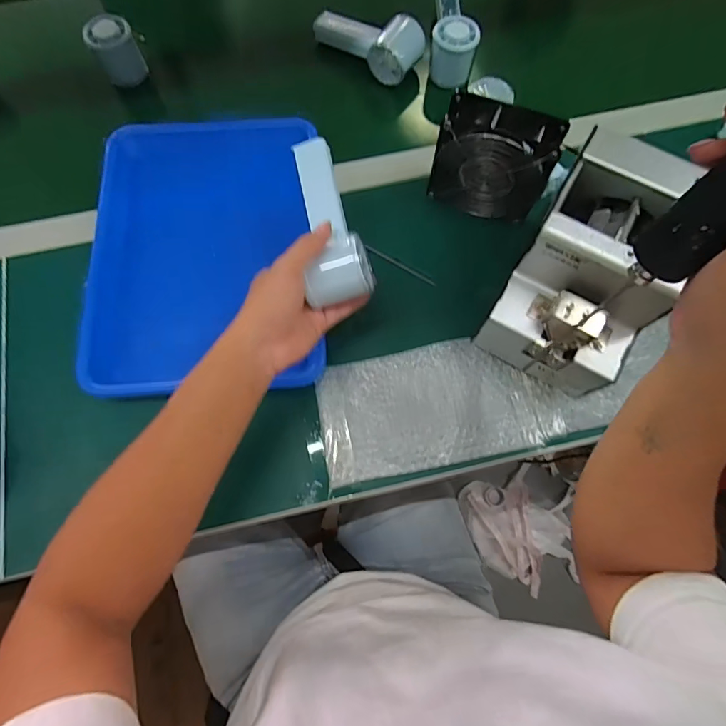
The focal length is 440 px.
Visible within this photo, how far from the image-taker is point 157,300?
1.716ft

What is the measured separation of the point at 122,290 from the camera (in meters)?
0.495

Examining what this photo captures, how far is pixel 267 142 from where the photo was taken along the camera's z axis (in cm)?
56.3

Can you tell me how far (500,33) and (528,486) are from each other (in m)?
1.213

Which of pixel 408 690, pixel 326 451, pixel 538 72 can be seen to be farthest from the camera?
pixel 538 72

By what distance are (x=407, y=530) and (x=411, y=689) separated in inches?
10.60

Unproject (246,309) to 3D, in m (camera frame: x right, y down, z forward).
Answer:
(-0.093, -0.042, 0.348)

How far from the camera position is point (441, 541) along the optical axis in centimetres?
56.4

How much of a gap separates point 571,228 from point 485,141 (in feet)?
0.510

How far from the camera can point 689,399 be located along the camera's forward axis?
237 mm

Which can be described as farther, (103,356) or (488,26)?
(488,26)

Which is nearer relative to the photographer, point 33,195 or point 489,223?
point 489,223

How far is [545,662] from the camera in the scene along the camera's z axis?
0.302 metres

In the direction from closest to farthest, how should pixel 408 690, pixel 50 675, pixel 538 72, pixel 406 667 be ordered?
pixel 50 675 < pixel 408 690 < pixel 406 667 < pixel 538 72

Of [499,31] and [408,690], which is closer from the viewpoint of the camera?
[408,690]

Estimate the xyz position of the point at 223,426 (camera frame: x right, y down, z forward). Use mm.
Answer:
(-108, 49, 337)

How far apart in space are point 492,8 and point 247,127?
1074mm

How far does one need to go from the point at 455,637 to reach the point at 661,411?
0.803 ft

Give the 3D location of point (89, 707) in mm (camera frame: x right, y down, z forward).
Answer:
(-138, 174, 221)

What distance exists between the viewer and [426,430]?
1.458 feet

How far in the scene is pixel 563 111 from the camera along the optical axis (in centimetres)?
104.6

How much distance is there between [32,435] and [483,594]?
55.3 cm

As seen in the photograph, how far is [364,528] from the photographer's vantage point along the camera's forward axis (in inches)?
22.90
